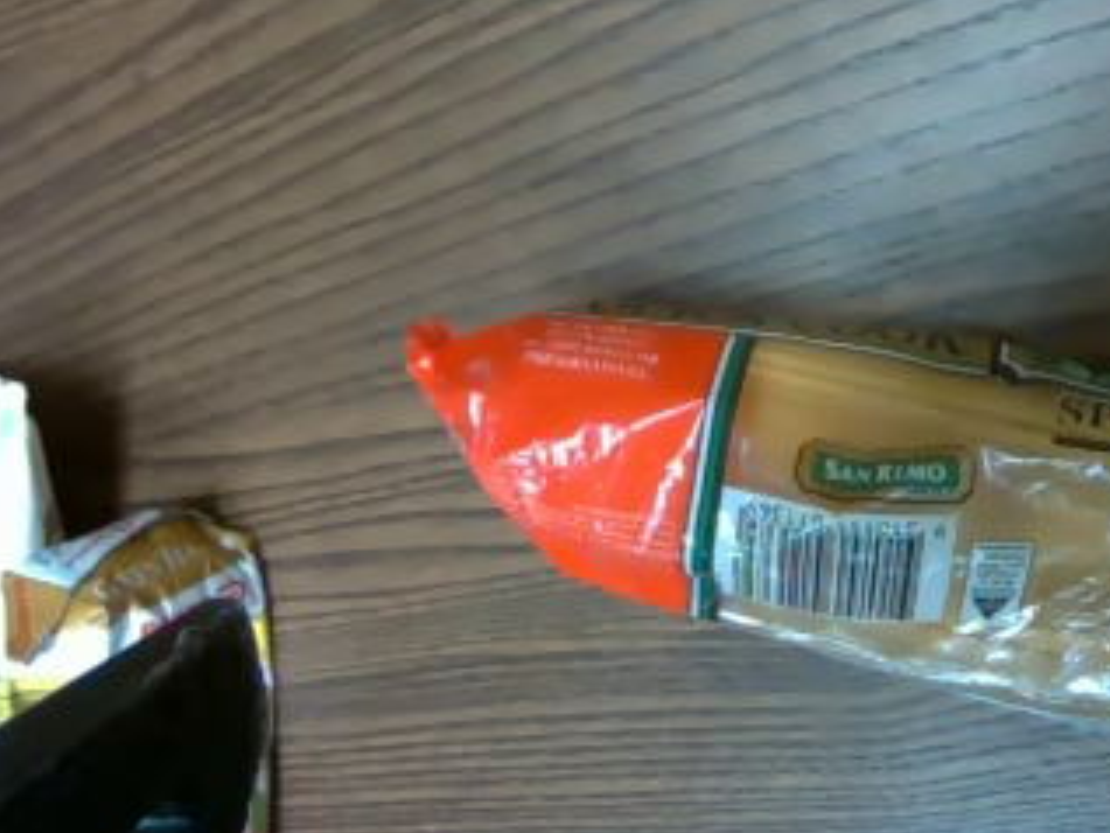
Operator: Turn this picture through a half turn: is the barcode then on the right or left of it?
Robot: Left
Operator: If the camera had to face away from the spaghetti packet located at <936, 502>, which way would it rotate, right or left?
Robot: Left
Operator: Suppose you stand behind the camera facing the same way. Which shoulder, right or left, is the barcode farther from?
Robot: Left
